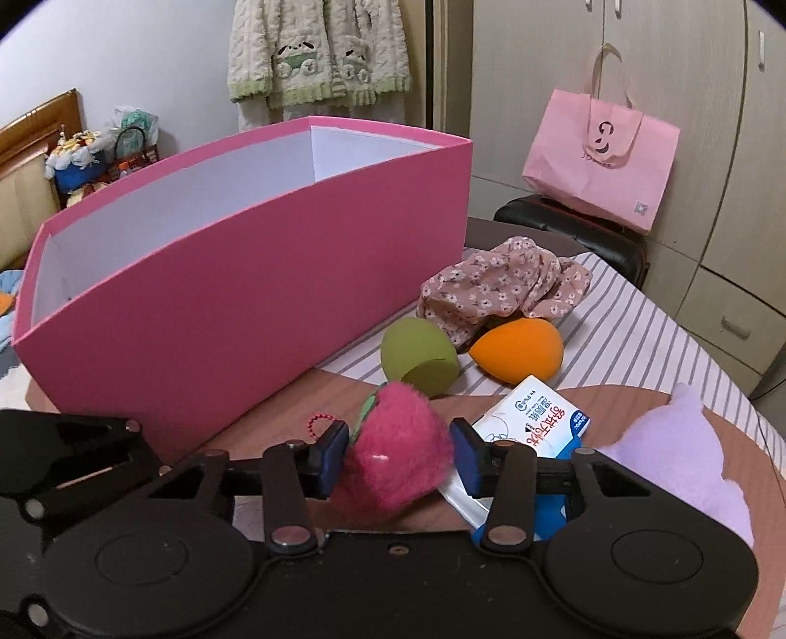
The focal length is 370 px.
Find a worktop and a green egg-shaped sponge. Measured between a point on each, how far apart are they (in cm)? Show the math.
Worktop: pixel (287, 414), depth ≈ 19.6 cm
Green egg-shaped sponge: pixel (418, 357), depth ≈ 18.2 cm
Offset in the image plane ≈ 7.8 cm
Depth offset = 19.6 - 18.2 = 1.4 cm
Total distance = √(offset in the image plane² + depth offset²) = √(7.8² + 1.4²) = 7.9 cm
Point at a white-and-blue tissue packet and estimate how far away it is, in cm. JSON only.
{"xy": [536, 423], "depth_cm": 16.6}
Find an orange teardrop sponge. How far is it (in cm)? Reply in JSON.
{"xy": [519, 349], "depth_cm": 19.2}
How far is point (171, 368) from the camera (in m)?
0.143
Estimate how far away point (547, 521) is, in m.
0.124
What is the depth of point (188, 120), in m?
1.098
